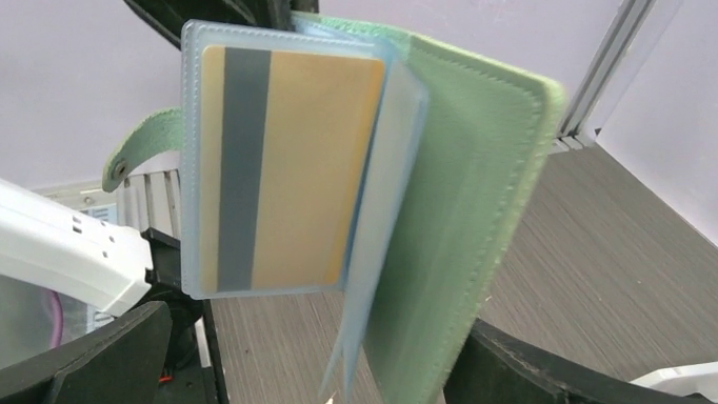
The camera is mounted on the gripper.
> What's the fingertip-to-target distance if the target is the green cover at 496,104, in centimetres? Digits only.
8.7
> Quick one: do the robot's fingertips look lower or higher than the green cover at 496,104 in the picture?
lower
